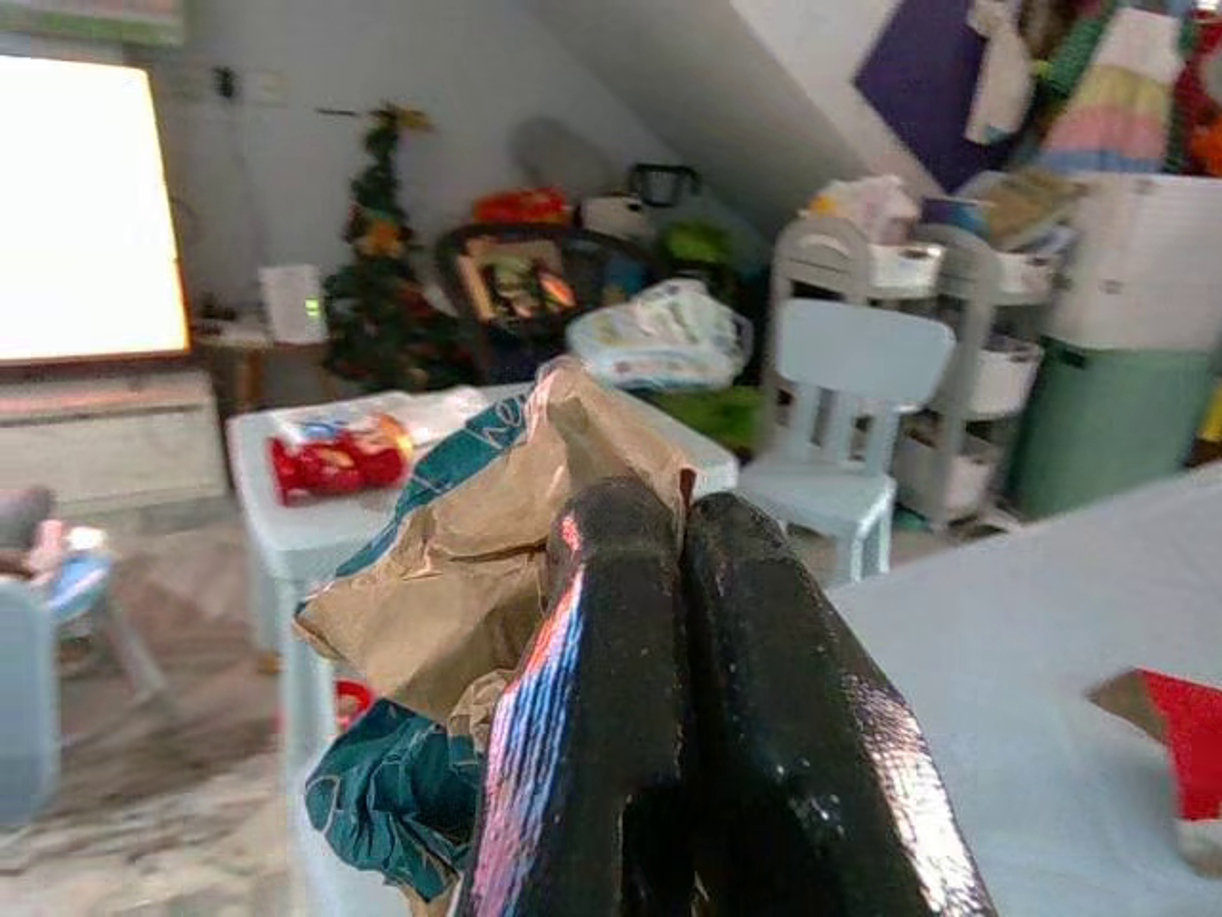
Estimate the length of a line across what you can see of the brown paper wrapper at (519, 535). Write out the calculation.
Actual span ≈ 5.5 cm
Edge pixels: (369, 683), (644, 412)
Span in pixels = √((644 − 369)² + (683 − 412)²) = 386 px
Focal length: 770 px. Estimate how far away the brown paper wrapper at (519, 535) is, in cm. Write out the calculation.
Depth = focal length × actual span / span in pixels = 770 × 5.5 / 386 = 11.0 cm
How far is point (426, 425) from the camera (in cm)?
122.6
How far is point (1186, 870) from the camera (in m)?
0.246
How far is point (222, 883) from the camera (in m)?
0.983
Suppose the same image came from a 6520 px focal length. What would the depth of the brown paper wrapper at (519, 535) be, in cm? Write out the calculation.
Depth = focal length × actual span / span in pixels = 6520 × 5.5 / 386 = 92.9 cm
